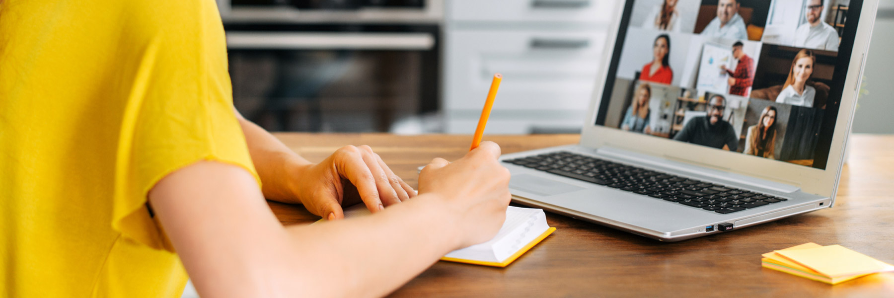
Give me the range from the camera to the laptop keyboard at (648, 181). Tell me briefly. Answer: From the lens, the laptop keyboard at (648, 181) is about 98.9 cm away.
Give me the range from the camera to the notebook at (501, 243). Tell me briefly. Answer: From the lens, the notebook at (501, 243) is about 74.9 cm away.
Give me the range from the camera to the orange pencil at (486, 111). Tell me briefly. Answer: From the lens, the orange pencil at (486, 111) is about 80.3 cm away.
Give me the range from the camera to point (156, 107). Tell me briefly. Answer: From the lens, point (156, 107) is about 61.5 cm away.
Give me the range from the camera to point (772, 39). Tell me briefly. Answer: From the lens, point (772, 39) is about 102.7 cm away.
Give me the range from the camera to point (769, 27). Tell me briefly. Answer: From the lens, point (769, 27) is about 103.1 cm away.
